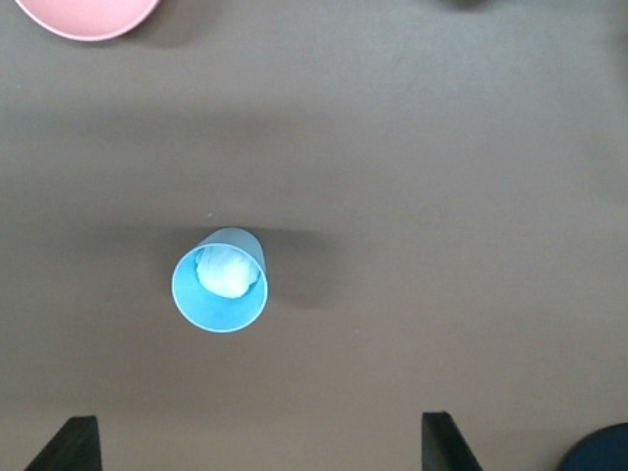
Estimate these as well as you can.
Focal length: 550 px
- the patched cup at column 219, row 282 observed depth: 484 mm
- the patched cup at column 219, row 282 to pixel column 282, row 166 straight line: 116 mm
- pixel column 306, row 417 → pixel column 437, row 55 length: 366 mm
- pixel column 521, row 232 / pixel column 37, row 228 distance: 446 mm
